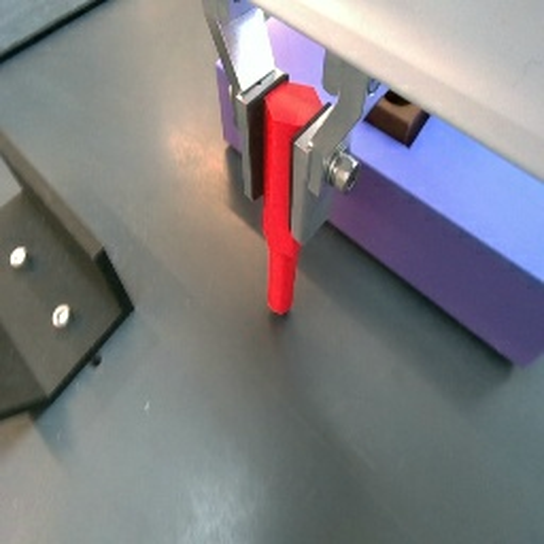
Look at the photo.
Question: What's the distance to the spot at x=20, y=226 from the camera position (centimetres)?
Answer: Maybe 22.5 centimetres.

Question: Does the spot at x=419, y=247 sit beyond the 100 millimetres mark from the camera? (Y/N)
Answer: Y.

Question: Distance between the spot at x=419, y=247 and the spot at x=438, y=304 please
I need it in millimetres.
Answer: It's about 33 millimetres.

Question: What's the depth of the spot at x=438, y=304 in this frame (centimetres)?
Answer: That's 19.8 centimetres.

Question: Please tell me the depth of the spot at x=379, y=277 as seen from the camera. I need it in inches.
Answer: Depth: 8.4 inches.

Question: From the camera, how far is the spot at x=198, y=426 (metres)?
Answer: The camera is 0.175 metres from the spot at x=198, y=426.

